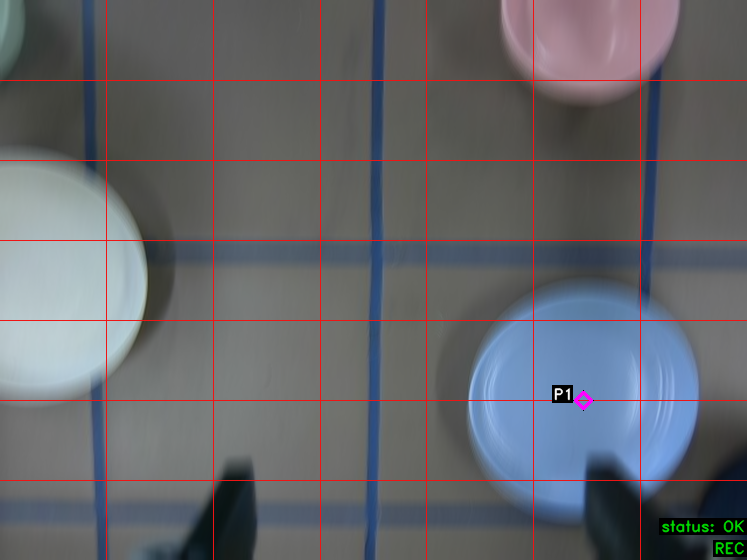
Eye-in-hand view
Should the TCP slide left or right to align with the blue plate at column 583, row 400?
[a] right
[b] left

a

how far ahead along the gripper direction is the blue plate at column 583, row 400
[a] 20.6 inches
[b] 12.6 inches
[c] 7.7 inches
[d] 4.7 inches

b

